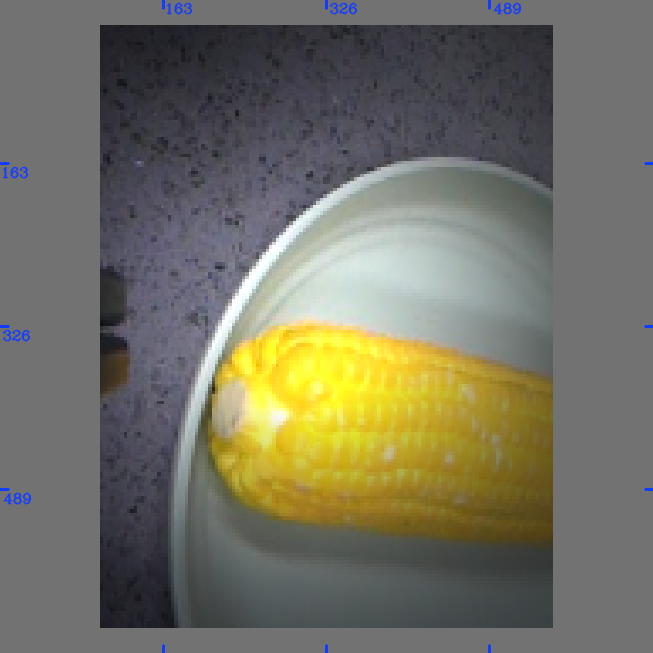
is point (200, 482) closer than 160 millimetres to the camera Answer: no
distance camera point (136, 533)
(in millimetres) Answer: 232
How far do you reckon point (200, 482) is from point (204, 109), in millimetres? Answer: 96
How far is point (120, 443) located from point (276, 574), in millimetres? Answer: 54
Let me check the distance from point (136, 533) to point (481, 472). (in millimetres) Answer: 85
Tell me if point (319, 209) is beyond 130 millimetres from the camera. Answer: yes
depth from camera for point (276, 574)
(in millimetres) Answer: 247
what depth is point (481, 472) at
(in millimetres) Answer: 235
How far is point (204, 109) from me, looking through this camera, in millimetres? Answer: 251
